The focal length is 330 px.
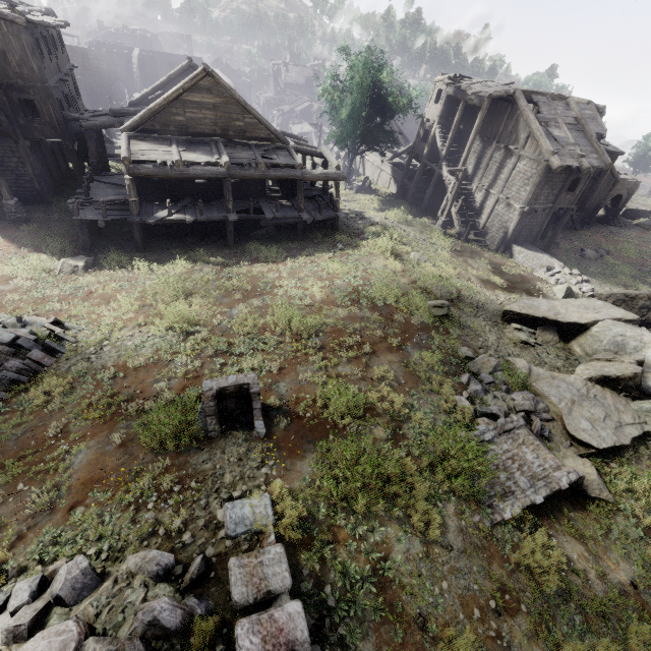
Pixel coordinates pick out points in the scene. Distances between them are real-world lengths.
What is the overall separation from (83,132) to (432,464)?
2792cm

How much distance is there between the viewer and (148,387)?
30.8 ft

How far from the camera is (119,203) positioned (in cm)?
1717

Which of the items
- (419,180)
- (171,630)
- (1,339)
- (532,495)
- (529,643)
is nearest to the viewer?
(171,630)

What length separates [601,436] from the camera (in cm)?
983

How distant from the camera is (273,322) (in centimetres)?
1258

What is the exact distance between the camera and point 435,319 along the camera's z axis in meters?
13.9

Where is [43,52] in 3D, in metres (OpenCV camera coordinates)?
(-15.72, -15.21, 18.12)

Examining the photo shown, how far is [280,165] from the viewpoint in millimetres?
18078

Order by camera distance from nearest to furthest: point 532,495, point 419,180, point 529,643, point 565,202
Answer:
point 529,643 → point 532,495 → point 565,202 → point 419,180

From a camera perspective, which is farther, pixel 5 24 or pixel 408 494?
pixel 5 24

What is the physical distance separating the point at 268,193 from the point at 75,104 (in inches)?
613

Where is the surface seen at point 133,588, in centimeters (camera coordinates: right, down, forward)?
(-295, 404, 500)

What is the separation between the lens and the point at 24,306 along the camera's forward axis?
12344mm

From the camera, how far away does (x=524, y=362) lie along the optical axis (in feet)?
41.6

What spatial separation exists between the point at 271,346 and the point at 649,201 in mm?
68471

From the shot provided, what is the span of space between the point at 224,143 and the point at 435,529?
19653mm

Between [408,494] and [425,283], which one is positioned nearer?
[408,494]

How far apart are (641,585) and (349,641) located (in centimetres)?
672

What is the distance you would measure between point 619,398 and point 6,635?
16.3 m

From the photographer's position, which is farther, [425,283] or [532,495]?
[425,283]

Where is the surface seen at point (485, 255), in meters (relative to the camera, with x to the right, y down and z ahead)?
(11.48, -4.99, 23.33)

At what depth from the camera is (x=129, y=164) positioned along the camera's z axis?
594 inches
